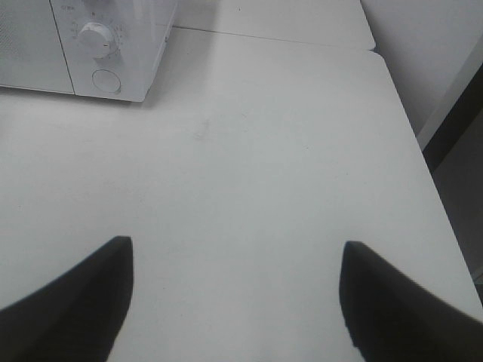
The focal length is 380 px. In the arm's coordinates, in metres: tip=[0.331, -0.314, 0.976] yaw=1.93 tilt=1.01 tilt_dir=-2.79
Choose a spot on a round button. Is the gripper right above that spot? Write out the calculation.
Round button: at (106, 81)
Spot straight below the gripper: below the picture
Offset right in the picture ≈ -0.166 m
Offset up in the picture ≈ 0.340 m
Picture right, in the arm's axes = (cos(yaw), sin(yaw)) = (cos(1.93), sin(1.93)) = (-0.352, 0.936)
Picture up, in the arm's axes = (-sin(yaw), cos(yaw)) = (-0.936, -0.352)
Move = offset right × picture right + offset up × picture up = -0.166 × (-0.352, 0.936) + 0.340 × (-0.936, -0.352) = (-0.260, -0.275) m
Goal = tip + move = (0.331, -0.314) + (-0.260, -0.275) = (0.071, -0.589) m
Distance to move = √((-0.260)² + (-0.275)²) = 0.378 m
Lined up (within 0.02 m)? 0.378 ≥ 0.02, so no
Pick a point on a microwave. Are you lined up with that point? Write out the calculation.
Microwave: at (93, 48)
Spot straight below the gripper: below the picture
Offset right in the picture ≈ -0.165 m
Offset up in the picture ≈ 0.330 m
Picture right, in the arm's axes = (cos(yaw), sin(yaw)) = (cos(1.93), sin(1.93)) = (-0.352, 0.936)
Picture up, in the arm's axes = (-sin(yaw), cos(yaw)) = (-0.936, -0.352)
Move = offset right × picture right + offset up × picture up = -0.165 × (-0.352, 0.936) + 0.330 × (-0.936, -0.352) = (-0.251, -0.271) m
Goal = tip + move = (0.331, -0.314) + (-0.251, -0.271) = (0.080, -0.585) m
Distance to move = √((-0.251)² + (-0.271)²) = 0.369 m
Lined up (within 0.02 m)? 0.369 ≥ 0.02, so no
